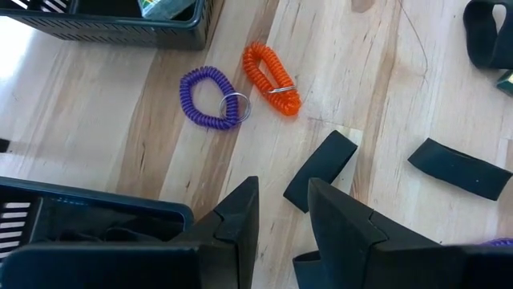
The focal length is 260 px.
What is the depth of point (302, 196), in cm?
17.2
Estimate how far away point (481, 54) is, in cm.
18.0
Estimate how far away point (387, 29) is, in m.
0.199
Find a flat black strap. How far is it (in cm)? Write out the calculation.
Location: (321, 170)
Endpoints: (293, 203), (345, 138)
Size in pixels = sqrt((345 - 293)**2 + (203 - 138)**2) = 83 px
True size ~ 5.7 cm
Depth = focal length * true size / size in pixels = 260 * 5.7 / 83 = 17.9 cm
